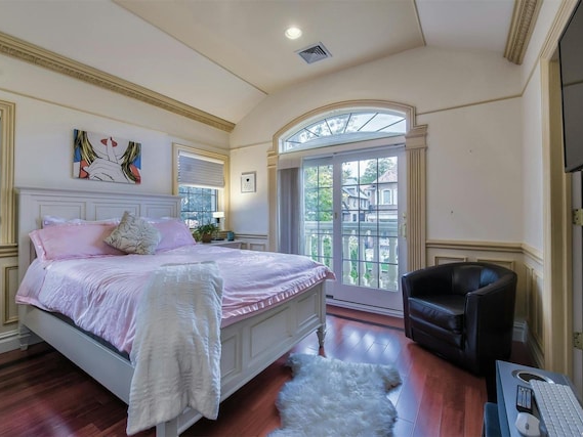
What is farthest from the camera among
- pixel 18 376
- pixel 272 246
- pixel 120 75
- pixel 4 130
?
pixel 272 246

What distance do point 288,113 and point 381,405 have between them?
3.68m

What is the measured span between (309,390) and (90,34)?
3629mm

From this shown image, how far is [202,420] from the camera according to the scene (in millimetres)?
1614

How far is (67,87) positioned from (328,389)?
372 centimetres

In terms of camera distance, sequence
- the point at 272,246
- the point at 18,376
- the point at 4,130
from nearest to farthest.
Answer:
the point at 18,376 → the point at 4,130 → the point at 272,246

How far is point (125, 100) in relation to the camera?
339 cm

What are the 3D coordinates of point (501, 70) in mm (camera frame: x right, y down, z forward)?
(2055, -1454, 2749)

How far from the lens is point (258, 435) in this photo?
150 centimetres

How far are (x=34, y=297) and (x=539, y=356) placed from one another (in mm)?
3954

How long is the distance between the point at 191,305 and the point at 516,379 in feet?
5.10

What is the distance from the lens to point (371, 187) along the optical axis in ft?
11.6

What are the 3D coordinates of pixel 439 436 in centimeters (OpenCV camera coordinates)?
(79, 117, 150)

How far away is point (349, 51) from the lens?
10.7ft

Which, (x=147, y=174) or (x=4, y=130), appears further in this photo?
(x=147, y=174)

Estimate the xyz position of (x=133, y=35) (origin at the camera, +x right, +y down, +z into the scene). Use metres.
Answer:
(-1.59, -1.85, 2.82)

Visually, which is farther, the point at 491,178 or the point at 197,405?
the point at 491,178

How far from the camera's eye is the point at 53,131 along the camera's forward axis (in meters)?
2.80

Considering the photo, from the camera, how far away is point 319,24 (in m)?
2.82

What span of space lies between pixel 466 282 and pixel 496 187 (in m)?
1.00

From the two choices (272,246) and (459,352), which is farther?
(272,246)

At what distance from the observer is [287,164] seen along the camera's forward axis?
4055mm

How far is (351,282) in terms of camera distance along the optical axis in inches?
145
